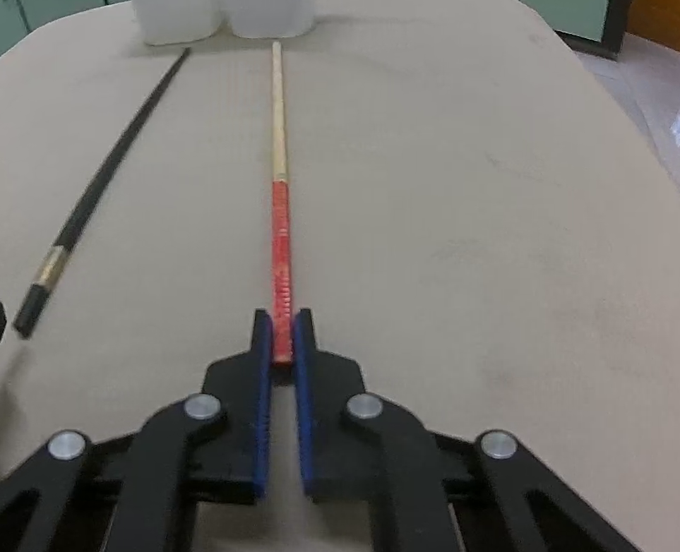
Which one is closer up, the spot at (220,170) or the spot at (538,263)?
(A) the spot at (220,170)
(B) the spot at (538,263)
B
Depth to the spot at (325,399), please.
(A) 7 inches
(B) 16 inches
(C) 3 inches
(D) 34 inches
C
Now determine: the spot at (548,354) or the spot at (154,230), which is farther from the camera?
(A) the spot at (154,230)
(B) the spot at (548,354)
A
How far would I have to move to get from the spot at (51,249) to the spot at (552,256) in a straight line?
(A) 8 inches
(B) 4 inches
A
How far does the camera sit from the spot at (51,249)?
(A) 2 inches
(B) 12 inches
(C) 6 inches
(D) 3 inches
C
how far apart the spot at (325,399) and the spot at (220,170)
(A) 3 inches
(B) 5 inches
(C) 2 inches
B
